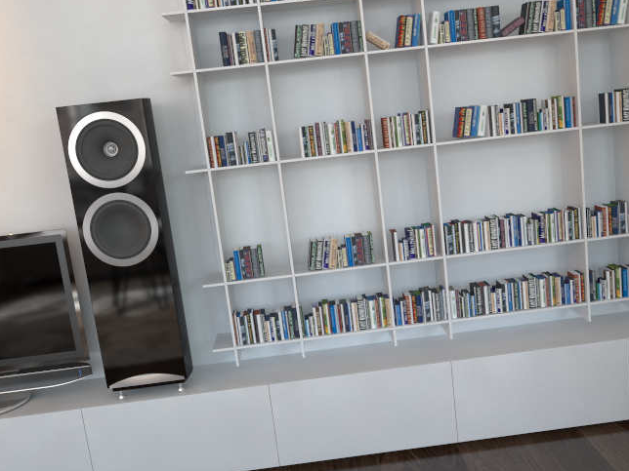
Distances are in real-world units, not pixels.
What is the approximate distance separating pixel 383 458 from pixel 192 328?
88 cm

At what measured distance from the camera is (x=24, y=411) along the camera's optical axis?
9.89 feet

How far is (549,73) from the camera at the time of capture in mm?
3198

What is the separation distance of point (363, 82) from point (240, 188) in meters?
0.59

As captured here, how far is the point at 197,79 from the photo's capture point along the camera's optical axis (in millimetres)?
2969

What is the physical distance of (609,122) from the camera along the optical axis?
302 centimetres

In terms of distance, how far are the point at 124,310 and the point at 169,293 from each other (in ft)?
0.53

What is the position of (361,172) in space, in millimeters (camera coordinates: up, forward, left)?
(234, 3231, -177)

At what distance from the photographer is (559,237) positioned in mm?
3071

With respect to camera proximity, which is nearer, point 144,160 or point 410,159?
point 144,160

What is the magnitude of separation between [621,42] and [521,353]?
3.82 ft

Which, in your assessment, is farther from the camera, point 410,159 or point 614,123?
point 410,159

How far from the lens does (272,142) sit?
3003mm

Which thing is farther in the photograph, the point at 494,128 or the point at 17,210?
the point at 17,210

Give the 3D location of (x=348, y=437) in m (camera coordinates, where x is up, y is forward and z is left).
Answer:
(-0.71, 3.00, -0.12)

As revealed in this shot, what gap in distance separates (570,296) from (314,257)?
0.95 m

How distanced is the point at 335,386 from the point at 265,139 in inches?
34.8

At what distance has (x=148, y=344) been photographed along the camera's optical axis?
2.97 metres

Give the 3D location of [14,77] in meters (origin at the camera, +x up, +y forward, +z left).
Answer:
(0.55, 3.15, 1.05)

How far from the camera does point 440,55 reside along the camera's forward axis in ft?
10.4

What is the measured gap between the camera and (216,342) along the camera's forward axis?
3172mm
